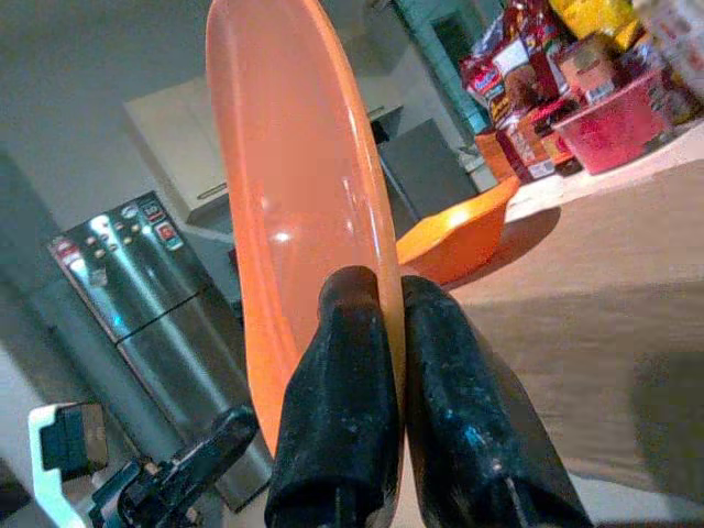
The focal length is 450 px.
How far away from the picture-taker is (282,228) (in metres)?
0.194

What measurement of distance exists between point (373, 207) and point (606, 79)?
23.22 inches

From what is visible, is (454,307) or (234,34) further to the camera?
(234,34)

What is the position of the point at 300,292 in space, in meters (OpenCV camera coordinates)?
(-0.021, 0.014, 0.183)

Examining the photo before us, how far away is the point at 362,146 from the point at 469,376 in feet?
0.136

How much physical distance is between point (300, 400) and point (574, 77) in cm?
63.8

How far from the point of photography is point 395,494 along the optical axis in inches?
2.40

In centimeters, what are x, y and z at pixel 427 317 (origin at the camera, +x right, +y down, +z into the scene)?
(1.2, 1.0, 7.2)

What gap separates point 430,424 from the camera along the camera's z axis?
60mm

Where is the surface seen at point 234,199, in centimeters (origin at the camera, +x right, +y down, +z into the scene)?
(-5.8, -2.9, 21.9)

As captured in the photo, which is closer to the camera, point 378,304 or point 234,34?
point 378,304

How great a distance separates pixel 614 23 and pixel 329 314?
2.122 ft

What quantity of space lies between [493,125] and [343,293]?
75.1cm

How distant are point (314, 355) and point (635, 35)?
0.642m

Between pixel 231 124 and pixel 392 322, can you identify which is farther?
pixel 231 124

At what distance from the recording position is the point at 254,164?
0.202 metres

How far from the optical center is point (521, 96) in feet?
2.245

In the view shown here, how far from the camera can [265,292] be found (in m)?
0.209

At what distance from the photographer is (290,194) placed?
182 mm

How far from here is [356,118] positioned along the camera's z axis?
7.8cm

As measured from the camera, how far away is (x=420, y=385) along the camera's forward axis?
64 millimetres
